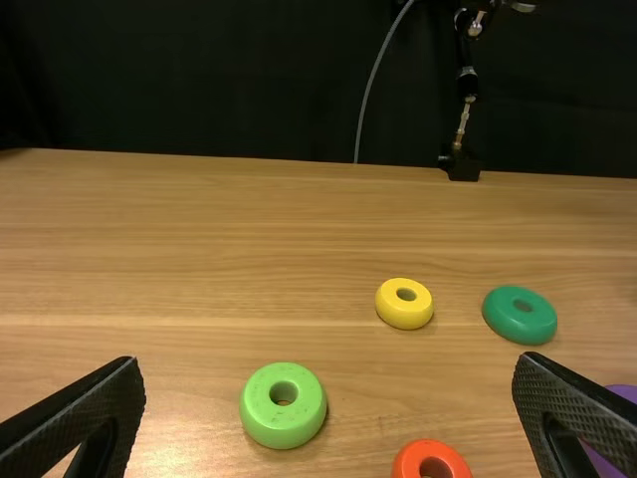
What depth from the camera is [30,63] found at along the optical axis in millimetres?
591

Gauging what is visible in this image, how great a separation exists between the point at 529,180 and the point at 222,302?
1.732 ft

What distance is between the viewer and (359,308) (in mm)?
335

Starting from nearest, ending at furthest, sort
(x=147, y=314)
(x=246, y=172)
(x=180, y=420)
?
(x=180, y=420) < (x=147, y=314) < (x=246, y=172)

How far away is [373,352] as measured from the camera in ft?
0.965

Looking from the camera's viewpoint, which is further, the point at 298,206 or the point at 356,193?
the point at 356,193

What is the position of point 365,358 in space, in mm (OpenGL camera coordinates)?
(33, -90, -288)

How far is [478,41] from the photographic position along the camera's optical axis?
0.635 m

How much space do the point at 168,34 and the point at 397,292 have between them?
20.55 inches

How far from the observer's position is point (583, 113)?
0.701 metres

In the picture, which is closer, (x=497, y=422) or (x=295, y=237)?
(x=497, y=422)

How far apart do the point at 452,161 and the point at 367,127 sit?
6.38 inches

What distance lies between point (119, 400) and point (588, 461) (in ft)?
0.266

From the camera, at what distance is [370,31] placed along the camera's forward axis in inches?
23.37

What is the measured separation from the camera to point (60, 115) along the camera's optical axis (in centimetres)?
63.3

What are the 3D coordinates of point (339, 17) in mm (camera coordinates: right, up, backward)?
(27, 331, -582)

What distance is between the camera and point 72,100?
0.622m

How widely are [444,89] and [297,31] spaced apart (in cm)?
25.9

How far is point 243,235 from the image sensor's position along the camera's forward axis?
1.372 ft

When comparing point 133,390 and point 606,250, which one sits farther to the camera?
point 606,250

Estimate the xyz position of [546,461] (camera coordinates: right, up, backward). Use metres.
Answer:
(0.041, -0.040, -0.069)

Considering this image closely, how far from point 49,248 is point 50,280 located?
0.172 ft

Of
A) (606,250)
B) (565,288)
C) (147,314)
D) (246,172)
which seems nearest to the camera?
(147,314)
